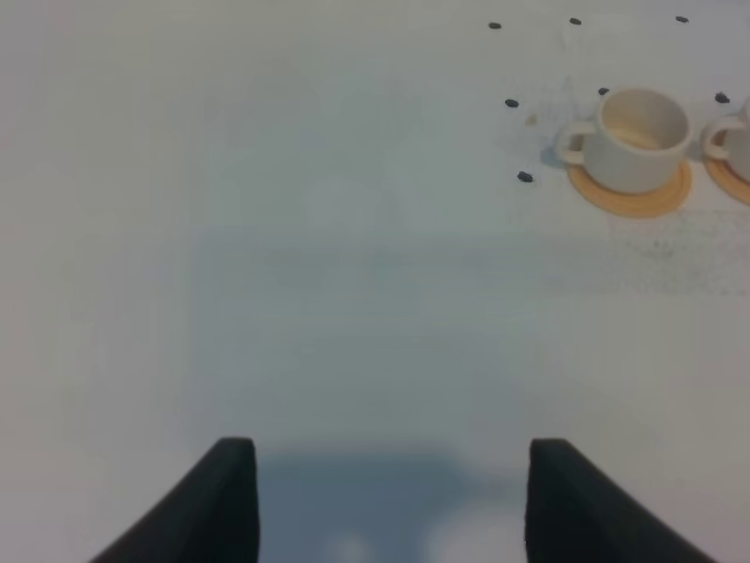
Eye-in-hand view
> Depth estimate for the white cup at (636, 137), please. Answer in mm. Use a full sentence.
Judging by eye, the white cup at (636, 137) is 409 mm from the camera.
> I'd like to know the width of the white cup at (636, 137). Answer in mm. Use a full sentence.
For the white cup at (636, 137), the width is 51 mm.
